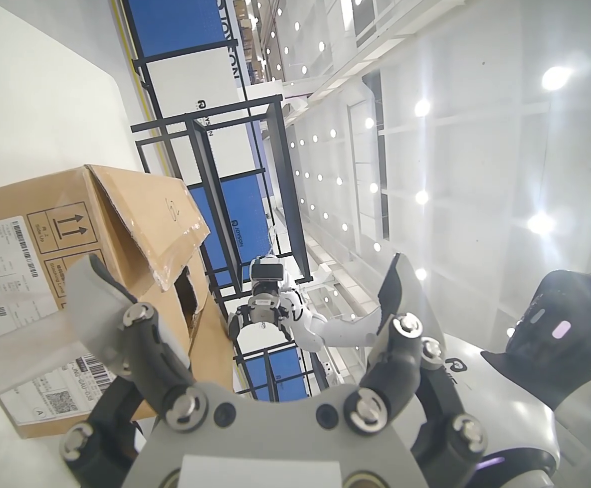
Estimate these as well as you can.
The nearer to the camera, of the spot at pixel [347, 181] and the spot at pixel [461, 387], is the spot at pixel [461, 387].
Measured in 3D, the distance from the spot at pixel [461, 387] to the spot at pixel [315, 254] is 6.94 m.
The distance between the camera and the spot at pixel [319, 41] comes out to 5.10 m.
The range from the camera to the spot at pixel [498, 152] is 4.06 m.
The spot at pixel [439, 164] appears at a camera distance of 4.80 m.
